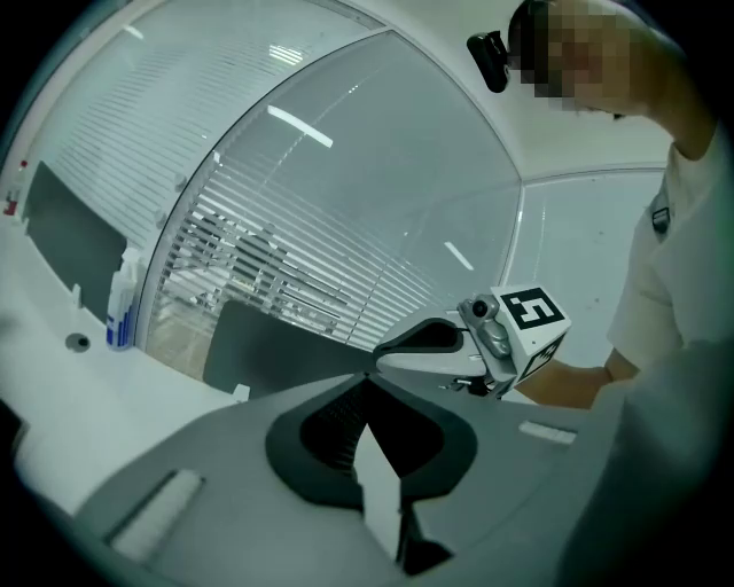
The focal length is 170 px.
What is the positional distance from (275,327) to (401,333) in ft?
0.999

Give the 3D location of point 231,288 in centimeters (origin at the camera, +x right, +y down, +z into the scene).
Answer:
(-31.8, -0.4, 34.4)

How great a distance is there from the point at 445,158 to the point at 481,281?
565mm

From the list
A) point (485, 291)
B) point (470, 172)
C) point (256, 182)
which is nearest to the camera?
point (256, 182)

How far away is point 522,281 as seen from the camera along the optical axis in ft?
2.359

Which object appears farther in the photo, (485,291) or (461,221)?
(485,291)

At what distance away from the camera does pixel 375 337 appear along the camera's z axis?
1.771 feet

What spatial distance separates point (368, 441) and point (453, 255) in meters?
0.713

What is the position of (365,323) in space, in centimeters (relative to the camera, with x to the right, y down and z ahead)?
(-0.6, 10.3, 51.9)

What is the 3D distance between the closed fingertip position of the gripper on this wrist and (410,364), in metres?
0.051

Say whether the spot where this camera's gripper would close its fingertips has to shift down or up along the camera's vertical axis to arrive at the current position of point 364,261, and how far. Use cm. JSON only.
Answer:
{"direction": "up", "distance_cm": 13.3}

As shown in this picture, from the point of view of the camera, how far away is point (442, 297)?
2.119 feet

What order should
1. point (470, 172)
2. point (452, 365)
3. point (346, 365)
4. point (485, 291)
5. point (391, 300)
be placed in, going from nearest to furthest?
point (452, 365) → point (346, 365) → point (391, 300) → point (470, 172) → point (485, 291)

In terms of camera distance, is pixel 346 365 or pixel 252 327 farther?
pixel 346 365

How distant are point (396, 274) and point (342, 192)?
0.949ft

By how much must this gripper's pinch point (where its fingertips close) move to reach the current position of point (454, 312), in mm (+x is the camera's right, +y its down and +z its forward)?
(99, -26, 88)

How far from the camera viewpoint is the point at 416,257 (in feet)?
1.851

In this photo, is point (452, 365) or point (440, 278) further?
point (440, 278)

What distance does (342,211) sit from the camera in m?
0.434

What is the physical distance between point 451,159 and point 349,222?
53.1 centimetres

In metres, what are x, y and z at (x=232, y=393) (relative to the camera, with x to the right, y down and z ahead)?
(-0.333, 0.257, 0.325)

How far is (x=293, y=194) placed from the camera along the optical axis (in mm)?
372

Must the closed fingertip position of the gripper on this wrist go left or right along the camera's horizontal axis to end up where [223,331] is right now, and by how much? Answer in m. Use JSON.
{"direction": "left", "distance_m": 0.323}

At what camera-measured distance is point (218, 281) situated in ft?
1.077

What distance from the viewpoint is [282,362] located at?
14.77 inches

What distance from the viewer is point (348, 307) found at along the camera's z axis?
1.596 ft

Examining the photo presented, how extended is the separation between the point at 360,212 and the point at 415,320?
0.372 meters
